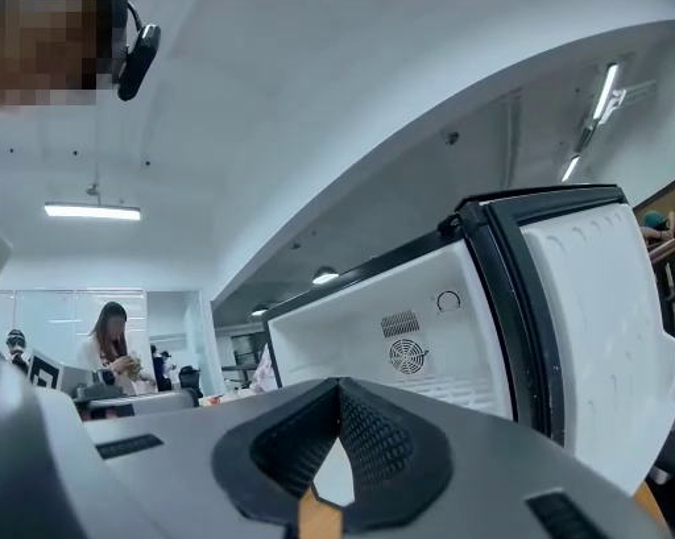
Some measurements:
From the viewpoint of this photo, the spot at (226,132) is 2.12 m away.
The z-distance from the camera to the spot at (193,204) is 2.98 m.
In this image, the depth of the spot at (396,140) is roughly 1.13 m.
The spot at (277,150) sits 1.95 m from the camera.
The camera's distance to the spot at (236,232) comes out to 2.51 m.
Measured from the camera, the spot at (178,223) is 2.95 m away.
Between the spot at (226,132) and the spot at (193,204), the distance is 1.51 m.
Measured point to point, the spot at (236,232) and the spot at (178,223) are 1.54 m apart.
